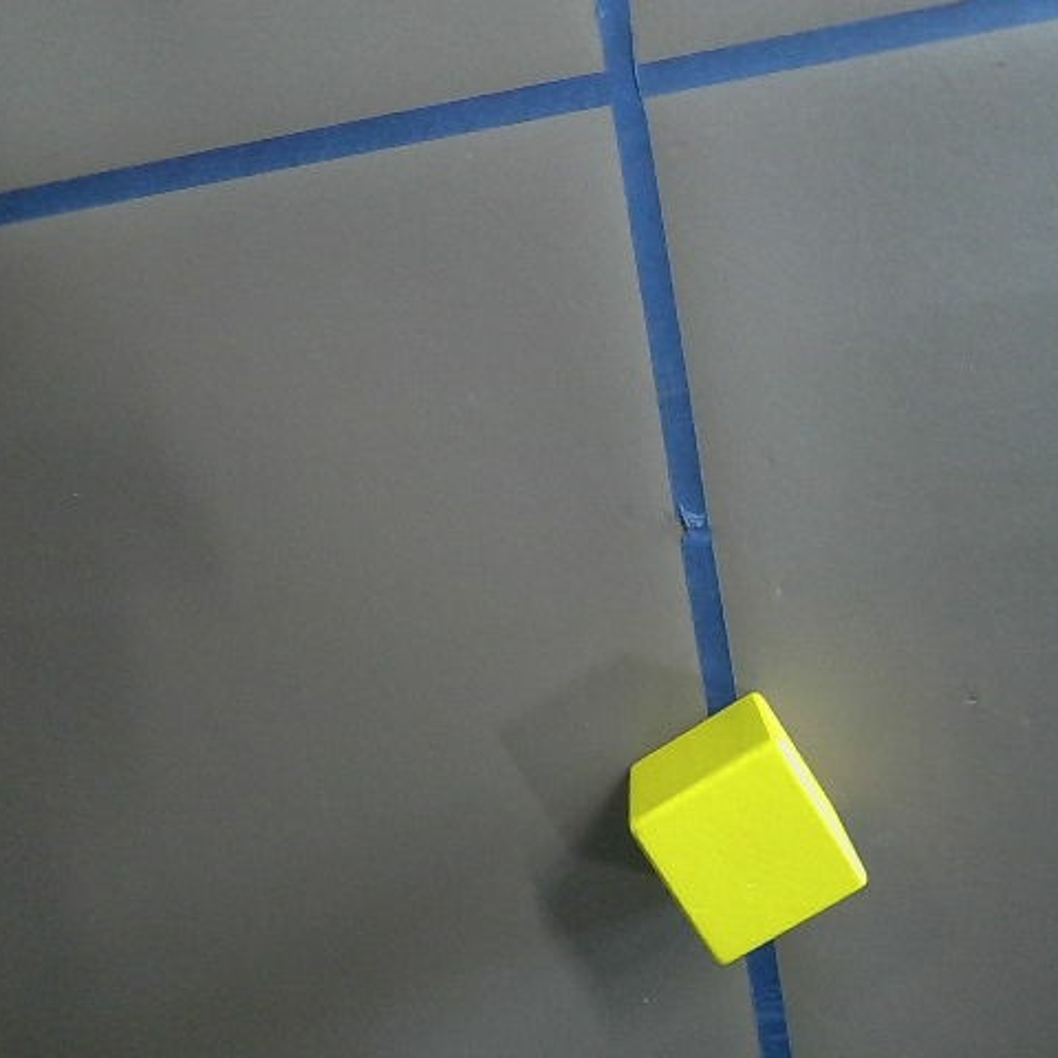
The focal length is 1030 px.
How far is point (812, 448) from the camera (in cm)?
31.4
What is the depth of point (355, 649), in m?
0.331
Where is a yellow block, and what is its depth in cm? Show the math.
Location: (737, 825)
Endpoints: (682, 737), (796, 923)
Apparent span = √((796 − 682)² + (923 − 737)²) = 218 px
Physical span ≈ 6.2 cm
Distance from the camera = focal length × physical span / apparent span = 1030 × 6.2 / 218 = 29.3 cm
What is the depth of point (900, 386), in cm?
31.0
